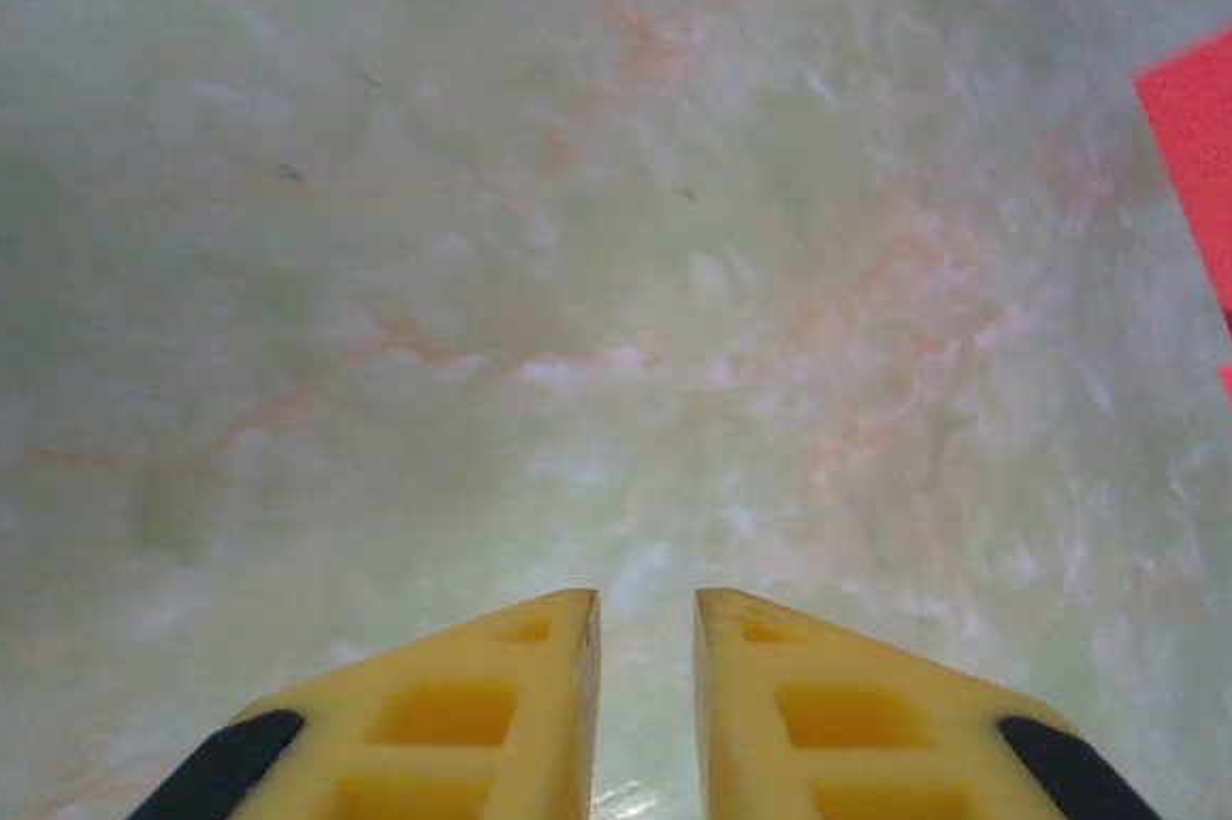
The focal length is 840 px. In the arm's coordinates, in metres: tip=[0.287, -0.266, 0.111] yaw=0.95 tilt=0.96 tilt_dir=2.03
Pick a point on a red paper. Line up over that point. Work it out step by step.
Red paper: pixel (1230, 105)
Spot straight below the gripper: (386, 570)
Error right in the picture ≈ 0.231 m
Error up in the picture ≈ 0.148 m
Picture right, in the arm's axes = (cos(yaw), sin(yaw)) = (cos(0.95), sin(0.95)) = (0.582, 0.813)
Picture up, in the arm's axes = (-sin(yaw), cos(yaw)) = (-0.813, 0.582)
Move = error right · picture right + error up · picture up = 0.231 · (0.582, 0.813) + 0.148 · (-0.813, 0.582) = (0.014, 0.274) m
Goal = tip + move = (0.287, -0.266) + (0.014, 0.274) = (0.301, 0.008) m
Distance to move = √(0.014² + 0.274²) = 0.274 m
Lined up before the move (within 0.02 m)? 0.274 ≥ 0.02, so no
